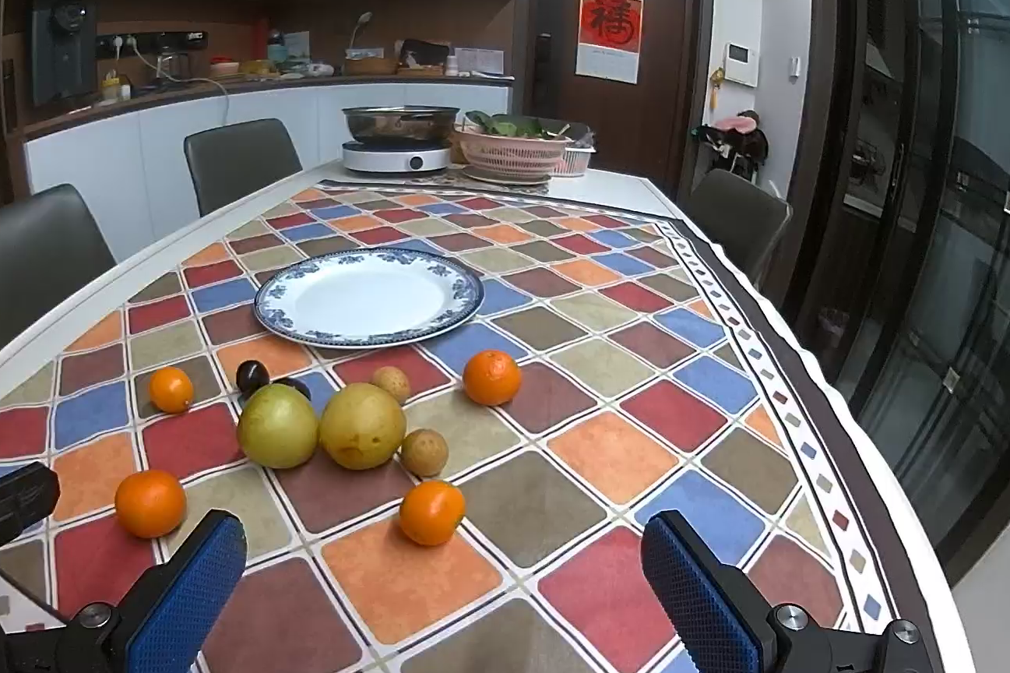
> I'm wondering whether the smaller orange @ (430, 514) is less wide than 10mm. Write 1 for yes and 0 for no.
0
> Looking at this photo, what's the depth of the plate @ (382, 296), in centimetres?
Its depth is about 46.0cm.
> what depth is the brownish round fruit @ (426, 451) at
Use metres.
0.261m from the camera.
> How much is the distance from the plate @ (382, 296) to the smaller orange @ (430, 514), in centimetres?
28.2cm or so.
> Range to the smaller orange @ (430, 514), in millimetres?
Approximately 222mm.
